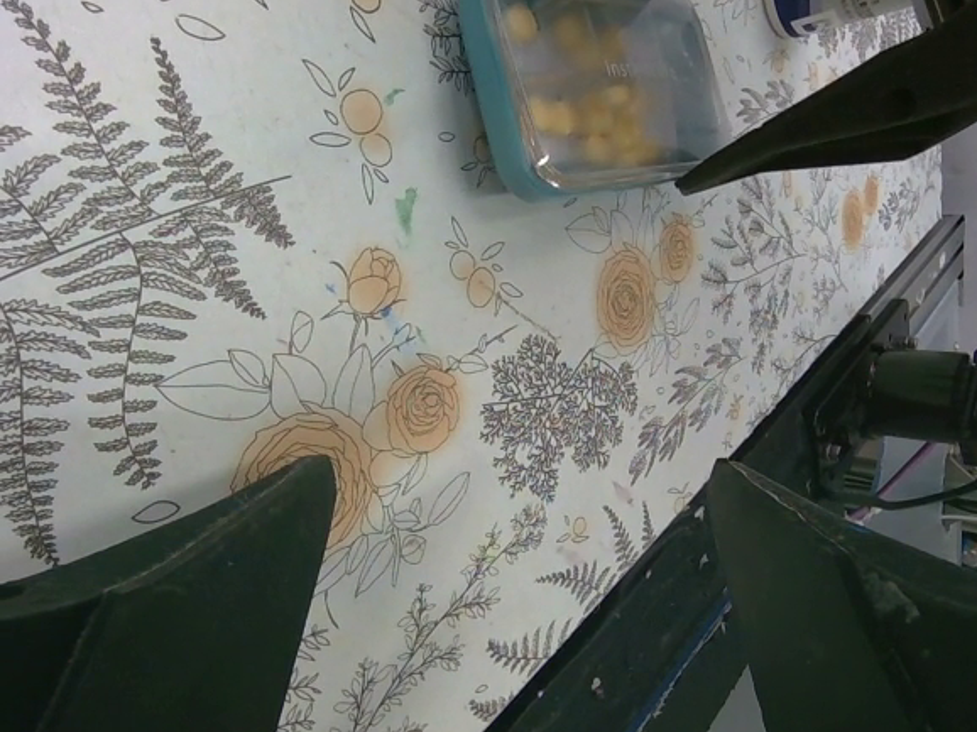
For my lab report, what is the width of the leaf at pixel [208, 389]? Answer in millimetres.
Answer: Looks like 13 mm.
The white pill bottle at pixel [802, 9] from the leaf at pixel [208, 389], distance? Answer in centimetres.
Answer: Somewhere around 32.0 cm.
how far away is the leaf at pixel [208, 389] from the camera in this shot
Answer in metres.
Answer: Estimated at 0.150 m.
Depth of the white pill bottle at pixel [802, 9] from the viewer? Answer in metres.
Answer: Depth: 0.315 m.
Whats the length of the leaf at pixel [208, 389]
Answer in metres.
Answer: I'd say 0.024 m.
